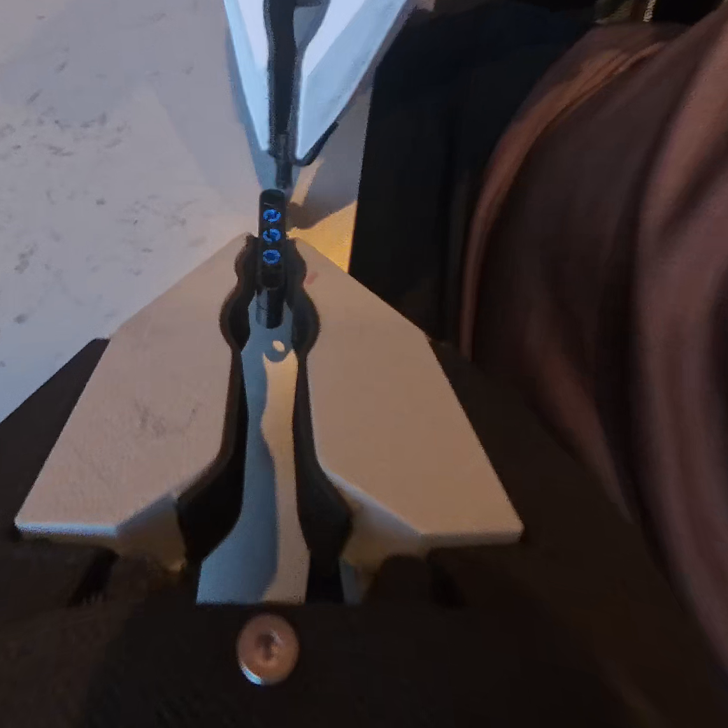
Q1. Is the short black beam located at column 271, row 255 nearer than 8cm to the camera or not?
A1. No

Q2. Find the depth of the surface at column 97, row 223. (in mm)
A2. 153mm

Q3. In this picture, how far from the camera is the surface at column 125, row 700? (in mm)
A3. 48mm

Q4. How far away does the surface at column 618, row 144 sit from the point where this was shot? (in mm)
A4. 180mm

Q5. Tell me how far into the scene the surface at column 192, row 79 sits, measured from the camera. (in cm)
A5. 16.4cm

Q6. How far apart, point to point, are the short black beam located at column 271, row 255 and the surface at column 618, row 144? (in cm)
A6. 12.8cm

